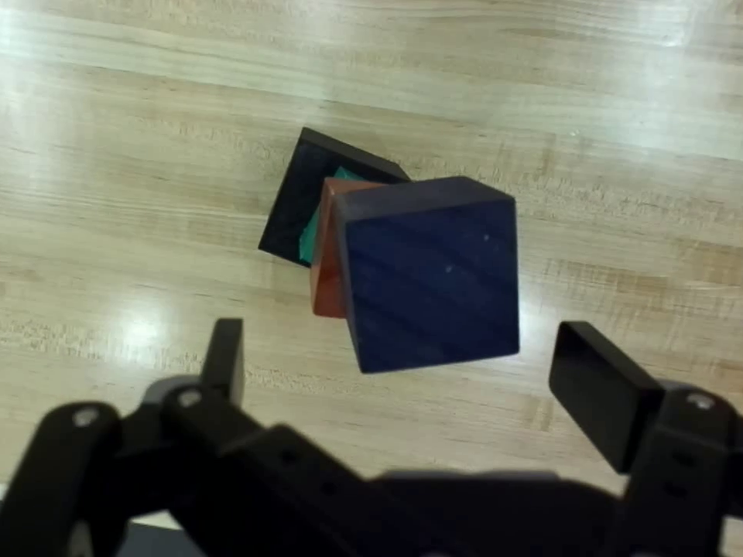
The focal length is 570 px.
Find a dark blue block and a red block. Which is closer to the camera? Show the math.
Dark blue block: pixel (427, 238), depth ≈ 16.6 cm
Red block: pixel (327, 285), depth ≈ 22.3 cm
Compare the depths: 16.6 < 22.3
Closer: dark blue block
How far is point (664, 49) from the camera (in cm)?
33.2
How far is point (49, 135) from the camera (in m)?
0.375
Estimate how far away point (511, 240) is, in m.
0.165
